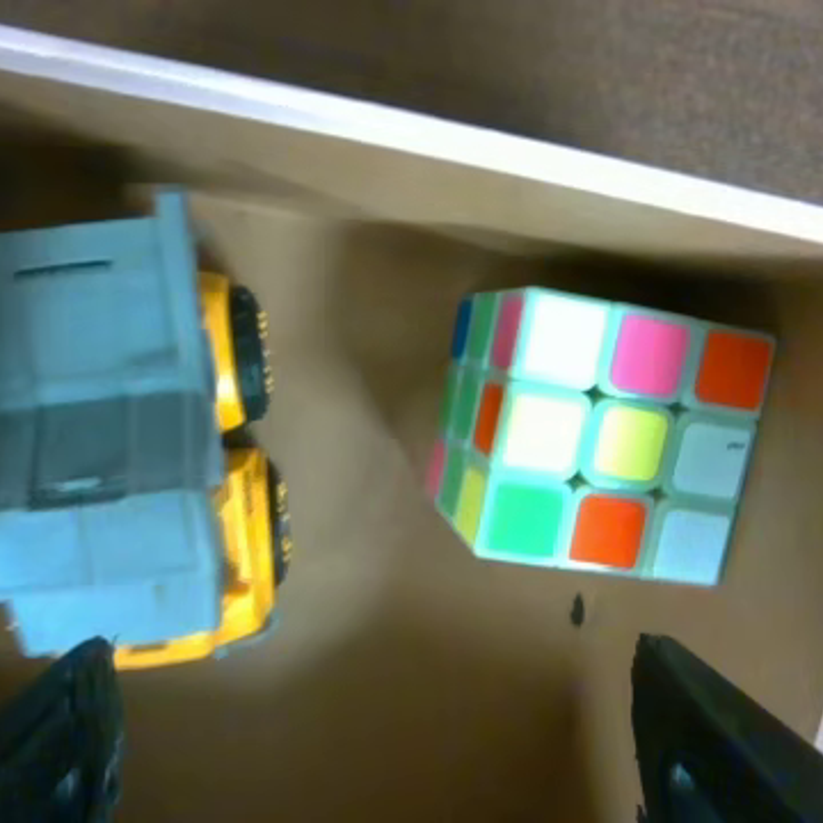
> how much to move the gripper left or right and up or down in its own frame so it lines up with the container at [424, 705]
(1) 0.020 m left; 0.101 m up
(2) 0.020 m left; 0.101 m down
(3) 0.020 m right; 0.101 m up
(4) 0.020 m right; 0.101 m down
4
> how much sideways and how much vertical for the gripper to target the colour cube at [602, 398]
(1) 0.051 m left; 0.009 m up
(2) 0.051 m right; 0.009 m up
2
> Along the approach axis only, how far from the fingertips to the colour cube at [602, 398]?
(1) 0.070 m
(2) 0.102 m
1
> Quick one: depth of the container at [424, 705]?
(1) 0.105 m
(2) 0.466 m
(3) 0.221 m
3
